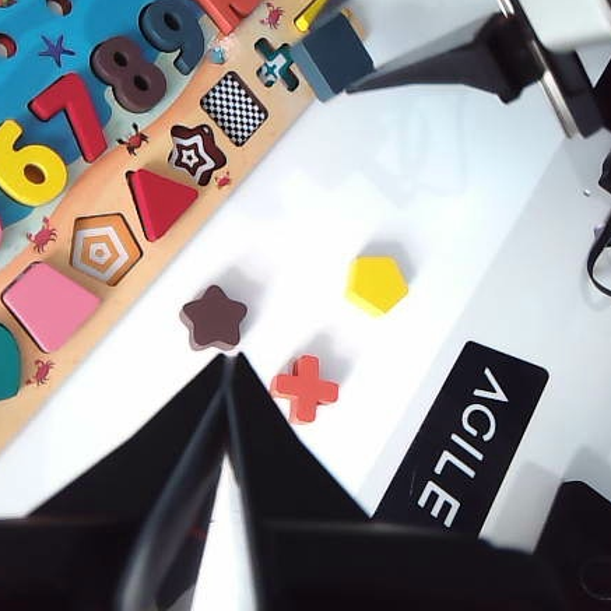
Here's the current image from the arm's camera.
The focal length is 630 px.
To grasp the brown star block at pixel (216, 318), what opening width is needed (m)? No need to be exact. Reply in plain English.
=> The width of the brown star block at pixel (216, 318) is 0.03 metres.
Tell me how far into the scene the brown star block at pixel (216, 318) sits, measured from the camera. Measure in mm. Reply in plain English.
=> From the lens, the brown star block at pixel (216, 318) is about 333 millimetres away.
